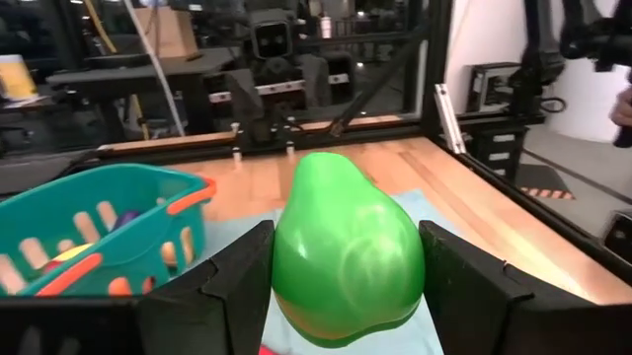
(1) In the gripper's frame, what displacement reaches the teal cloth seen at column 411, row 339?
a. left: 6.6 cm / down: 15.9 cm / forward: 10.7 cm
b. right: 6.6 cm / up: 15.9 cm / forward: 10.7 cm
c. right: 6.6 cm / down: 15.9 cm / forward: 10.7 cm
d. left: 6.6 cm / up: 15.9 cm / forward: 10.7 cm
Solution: c
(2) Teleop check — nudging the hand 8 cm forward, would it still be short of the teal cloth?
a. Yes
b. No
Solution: a
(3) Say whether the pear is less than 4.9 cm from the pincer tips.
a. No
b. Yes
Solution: b
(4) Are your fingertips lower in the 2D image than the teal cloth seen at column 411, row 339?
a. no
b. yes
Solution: a
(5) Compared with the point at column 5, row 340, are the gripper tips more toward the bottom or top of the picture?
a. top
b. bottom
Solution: a
